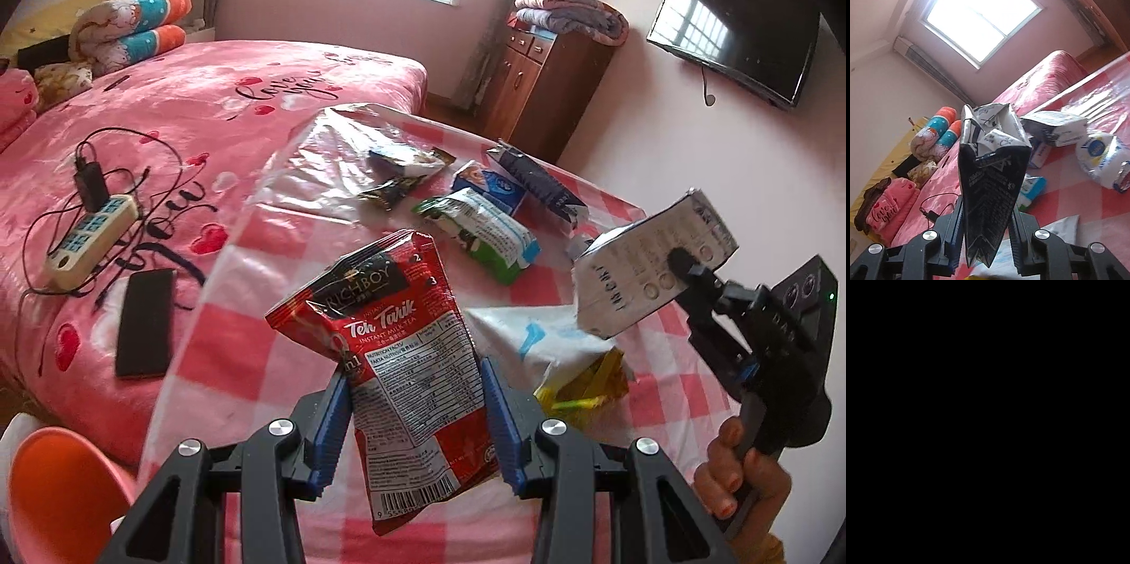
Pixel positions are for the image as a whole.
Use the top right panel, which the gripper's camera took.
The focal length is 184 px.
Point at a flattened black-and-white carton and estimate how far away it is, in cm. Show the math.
Position in the image: (991, 171)
Edges: (960, 183), (1021, 185)
Apparent span = √((1021 - 960)² + (185 - 183)²) = 61 px
Actual span ≈ 2.8 cm
Distance from the camera = focal length · actual span / apparent span = 184 · 2.8 / 61 = 8.4 cm
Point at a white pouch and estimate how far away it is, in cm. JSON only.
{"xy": [1103, 159], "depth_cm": 16.4}
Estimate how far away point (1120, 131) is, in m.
0.19
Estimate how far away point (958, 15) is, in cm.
221.5
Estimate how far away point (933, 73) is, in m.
2.87
